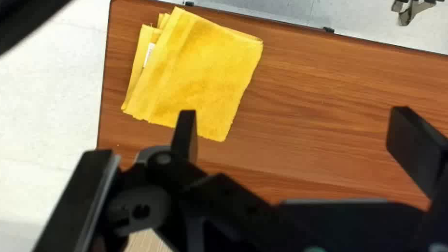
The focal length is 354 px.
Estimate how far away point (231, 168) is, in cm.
59.4
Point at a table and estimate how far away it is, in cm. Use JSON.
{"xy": [334, 95], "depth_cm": 55.6}
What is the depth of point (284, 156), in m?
0.59
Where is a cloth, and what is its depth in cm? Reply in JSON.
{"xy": [199, 70], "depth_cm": 52.1}
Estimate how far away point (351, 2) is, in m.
1.19
